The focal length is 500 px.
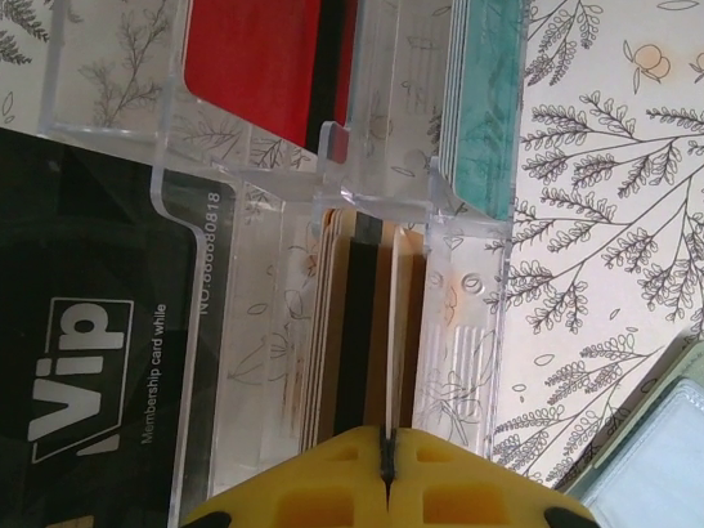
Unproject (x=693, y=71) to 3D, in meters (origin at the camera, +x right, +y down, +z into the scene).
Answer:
(0.122, -0.069, 0.172)

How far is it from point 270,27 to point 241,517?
0.310ft

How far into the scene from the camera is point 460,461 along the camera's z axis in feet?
0.245

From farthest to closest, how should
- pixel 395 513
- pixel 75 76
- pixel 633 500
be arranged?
pixel 75 76, pixel 633 500, pixel 395 513

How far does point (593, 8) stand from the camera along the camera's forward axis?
0.583ft

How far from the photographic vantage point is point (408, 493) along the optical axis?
66 millimetres

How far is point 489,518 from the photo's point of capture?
0.068m

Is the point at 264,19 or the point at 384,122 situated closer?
the point at 264,19

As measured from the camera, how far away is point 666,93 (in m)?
0.173

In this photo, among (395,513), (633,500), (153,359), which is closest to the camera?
(395,513)

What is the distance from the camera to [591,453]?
0.169 metres

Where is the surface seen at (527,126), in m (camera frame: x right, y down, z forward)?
(0.063, -0.049, 0.178)

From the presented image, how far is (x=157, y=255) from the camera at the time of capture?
0.338ft

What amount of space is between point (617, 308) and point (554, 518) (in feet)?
0.432

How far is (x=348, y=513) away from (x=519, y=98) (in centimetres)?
15.8

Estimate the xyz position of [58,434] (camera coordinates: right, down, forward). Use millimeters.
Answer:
(-53, 31, 91)

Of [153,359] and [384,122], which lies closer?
[153,359]

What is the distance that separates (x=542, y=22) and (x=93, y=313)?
0.573 feet

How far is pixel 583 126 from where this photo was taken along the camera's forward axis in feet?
0.576

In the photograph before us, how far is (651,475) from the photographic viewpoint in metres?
0.158

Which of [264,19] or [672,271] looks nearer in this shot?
[264,19]

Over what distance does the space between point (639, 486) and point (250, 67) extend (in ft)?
0.559

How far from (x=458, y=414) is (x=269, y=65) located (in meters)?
0.128
